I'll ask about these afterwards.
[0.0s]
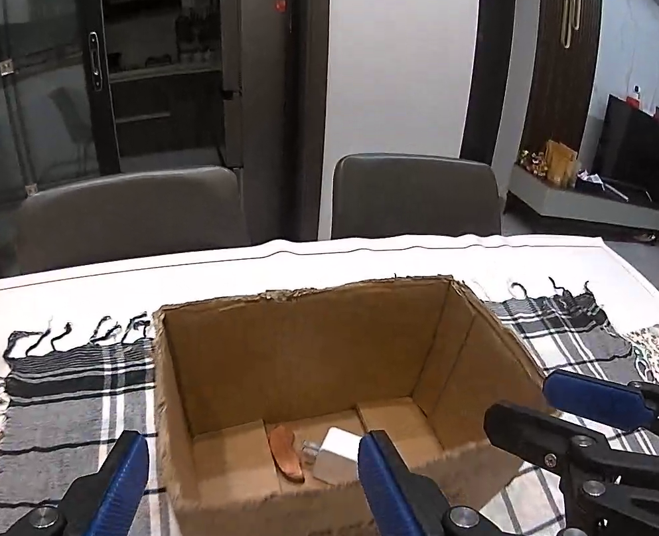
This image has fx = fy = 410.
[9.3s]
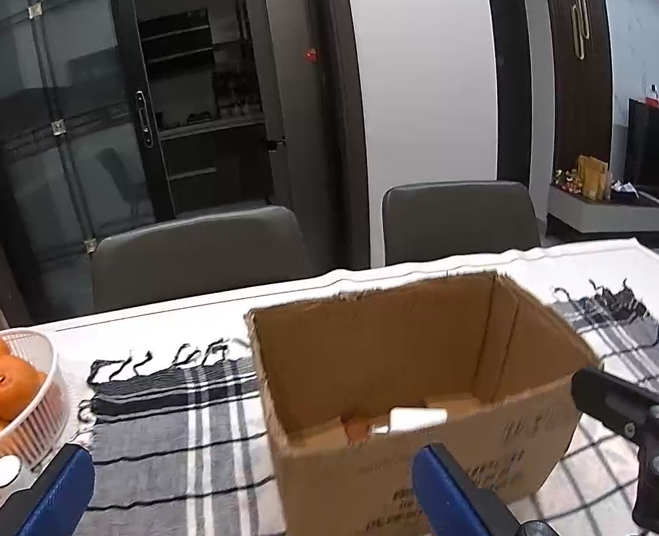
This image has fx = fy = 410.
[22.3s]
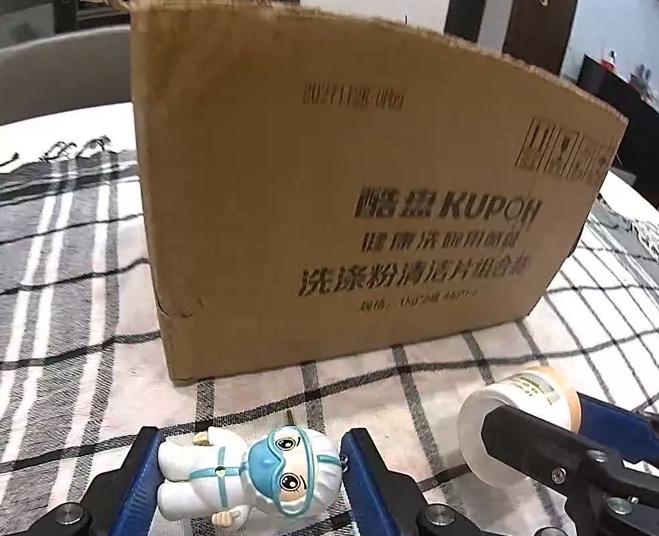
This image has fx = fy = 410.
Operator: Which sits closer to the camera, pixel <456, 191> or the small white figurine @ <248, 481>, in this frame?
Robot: The small white figurine @ <248, 481>
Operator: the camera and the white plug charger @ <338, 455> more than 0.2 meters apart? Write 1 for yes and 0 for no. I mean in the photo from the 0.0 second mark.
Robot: 1
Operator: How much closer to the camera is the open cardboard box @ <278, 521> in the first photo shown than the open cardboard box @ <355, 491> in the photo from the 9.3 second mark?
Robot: 0.04 meters
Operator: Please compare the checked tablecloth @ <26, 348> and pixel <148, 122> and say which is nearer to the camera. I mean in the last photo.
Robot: Pixel <148, 122>
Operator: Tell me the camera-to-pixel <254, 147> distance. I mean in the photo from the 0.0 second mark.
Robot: Approximately 1.58 meters
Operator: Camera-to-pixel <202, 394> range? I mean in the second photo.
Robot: Approximately 0.43 meters
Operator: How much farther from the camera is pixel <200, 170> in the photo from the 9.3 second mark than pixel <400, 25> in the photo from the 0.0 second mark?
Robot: 1.89 meters
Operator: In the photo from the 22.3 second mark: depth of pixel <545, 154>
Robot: Approximately 0.16 meters
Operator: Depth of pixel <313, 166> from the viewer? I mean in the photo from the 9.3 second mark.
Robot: Approximately 1.66 meters
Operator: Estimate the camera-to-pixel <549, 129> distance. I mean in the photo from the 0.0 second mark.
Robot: Approximately 2.52 meters
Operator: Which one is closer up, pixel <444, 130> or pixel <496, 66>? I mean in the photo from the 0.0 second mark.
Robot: Pixel <444, 130>
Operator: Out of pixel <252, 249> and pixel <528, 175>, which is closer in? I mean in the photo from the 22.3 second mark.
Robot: Pixel <252, 249>
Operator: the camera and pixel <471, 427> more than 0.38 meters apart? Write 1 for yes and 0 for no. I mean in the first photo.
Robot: 0
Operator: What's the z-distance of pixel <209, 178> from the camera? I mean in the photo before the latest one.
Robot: Approximately 3.18 meters
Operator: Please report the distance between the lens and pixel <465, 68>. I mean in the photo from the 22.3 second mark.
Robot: Approximately 0.12 meters
